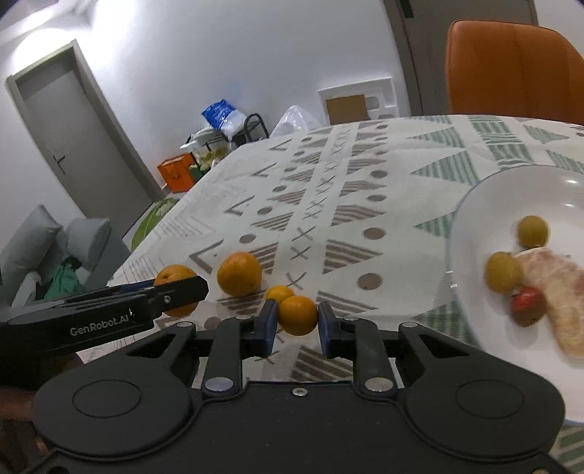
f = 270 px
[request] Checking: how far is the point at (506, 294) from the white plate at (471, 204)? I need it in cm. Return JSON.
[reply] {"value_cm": 7}
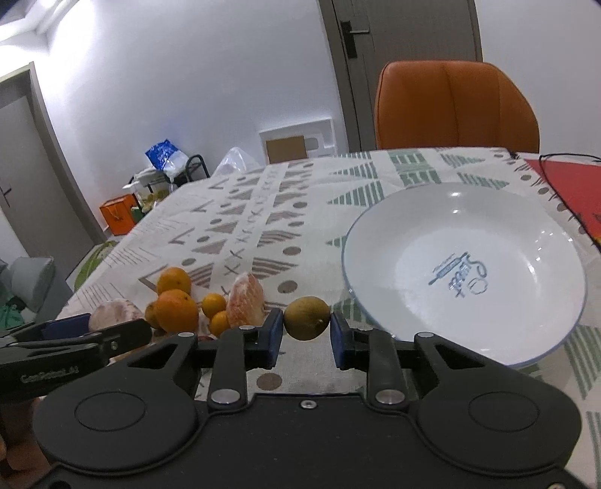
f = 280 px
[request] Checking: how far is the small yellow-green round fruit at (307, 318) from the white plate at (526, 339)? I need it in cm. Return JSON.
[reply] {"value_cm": 15}
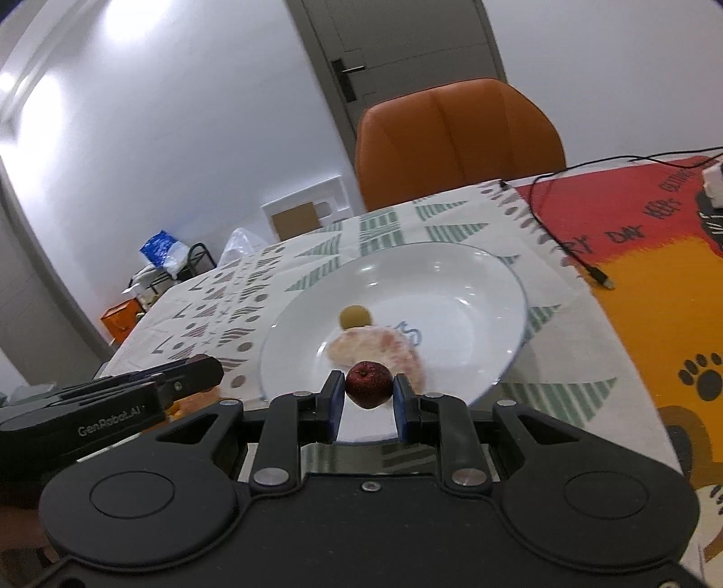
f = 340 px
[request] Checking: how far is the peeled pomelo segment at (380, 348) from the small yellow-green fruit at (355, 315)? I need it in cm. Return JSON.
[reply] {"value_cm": 5}
